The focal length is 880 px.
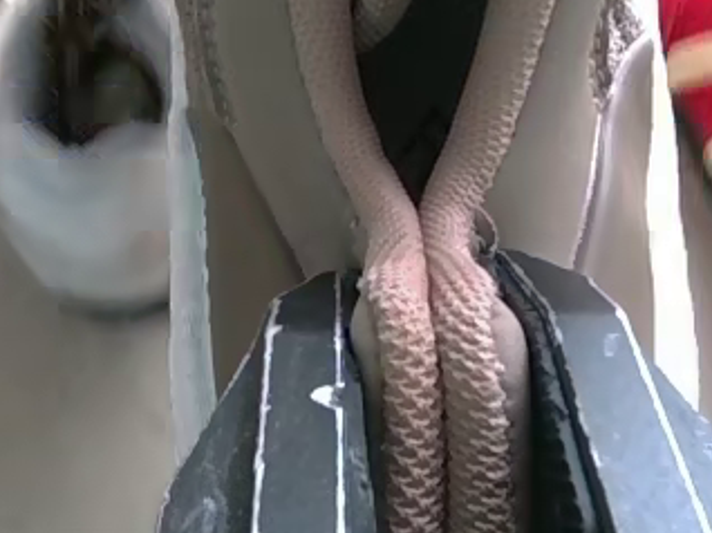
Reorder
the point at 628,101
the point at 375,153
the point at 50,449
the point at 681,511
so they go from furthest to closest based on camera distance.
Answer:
1. the point at 50,449
2. the point at 628,101
3. the point at 375,153
4. the point at 681,511

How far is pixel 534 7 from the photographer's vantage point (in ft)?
0.263

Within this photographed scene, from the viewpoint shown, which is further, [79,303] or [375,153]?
[79,303]

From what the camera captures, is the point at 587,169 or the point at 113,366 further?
the point at 113,366

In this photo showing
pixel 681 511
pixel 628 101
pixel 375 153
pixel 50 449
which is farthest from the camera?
pixel 50 449

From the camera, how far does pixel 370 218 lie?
0.081 m

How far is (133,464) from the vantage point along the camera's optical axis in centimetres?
21.2

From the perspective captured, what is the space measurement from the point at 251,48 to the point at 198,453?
43mm

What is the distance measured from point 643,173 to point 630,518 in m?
0.071

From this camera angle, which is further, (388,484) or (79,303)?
(79,303)

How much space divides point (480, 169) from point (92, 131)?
5.38 inches

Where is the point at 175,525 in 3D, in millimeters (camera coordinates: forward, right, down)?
(63, -13, 18)

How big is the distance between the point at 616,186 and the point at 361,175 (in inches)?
1.99

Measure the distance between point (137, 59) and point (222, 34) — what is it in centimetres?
11.9

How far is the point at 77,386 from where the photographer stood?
22.1cm

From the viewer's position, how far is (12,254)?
0.237 m

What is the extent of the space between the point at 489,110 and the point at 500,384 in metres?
0.027

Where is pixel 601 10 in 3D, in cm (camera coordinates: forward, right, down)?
(9.0, 2.6, -2.7)

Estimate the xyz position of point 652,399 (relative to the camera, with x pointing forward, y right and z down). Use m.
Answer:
(0.068, 0.023, 0.010)

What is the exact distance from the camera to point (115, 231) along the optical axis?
0.689 feet

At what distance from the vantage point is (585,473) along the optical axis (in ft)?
0.210

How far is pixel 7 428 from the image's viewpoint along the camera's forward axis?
21.8 centimetres

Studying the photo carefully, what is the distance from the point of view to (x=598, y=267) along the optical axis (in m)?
0.119
